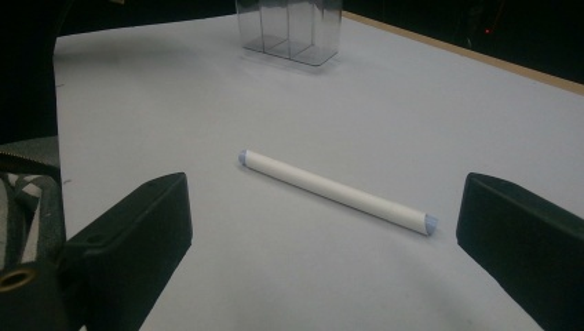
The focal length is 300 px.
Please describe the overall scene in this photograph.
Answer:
A pale, flat surface occupies most of the view, with a thin white cylindrical object resting on it. Two dark gripper fingers extend in from the left and right sides, and a clear divided container stands towards the back. The area beyond the surface is mostly dark.
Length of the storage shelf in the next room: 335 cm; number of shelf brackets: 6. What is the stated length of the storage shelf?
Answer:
335 cm
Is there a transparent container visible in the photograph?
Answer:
Yes, a transparent container is visible.
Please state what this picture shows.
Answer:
The picture shows a slender white rod with bluish ends lying on a pale surface between two dark gripper fingers, with a clear container behind it.
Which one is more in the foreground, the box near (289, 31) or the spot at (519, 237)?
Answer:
the spot at (519, 237)
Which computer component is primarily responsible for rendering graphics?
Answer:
The graphics processing unit (GPU)
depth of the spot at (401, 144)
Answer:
0.265 m
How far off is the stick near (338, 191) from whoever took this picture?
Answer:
0.203 m
